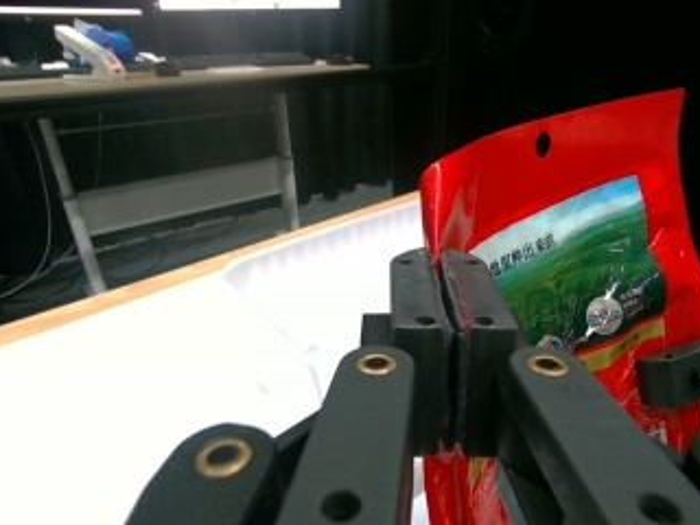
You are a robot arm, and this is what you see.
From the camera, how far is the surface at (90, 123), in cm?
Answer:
Around 166.3 cm.
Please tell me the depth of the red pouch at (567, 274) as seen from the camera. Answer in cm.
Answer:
Around 15.7 cm.
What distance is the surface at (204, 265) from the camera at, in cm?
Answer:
Around 53.0 cm.
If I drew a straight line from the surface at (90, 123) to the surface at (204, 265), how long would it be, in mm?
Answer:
Around 1418 mm.
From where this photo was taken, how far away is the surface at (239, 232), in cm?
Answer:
Around 221.3 cm.
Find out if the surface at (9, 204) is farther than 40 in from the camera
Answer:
Yep.
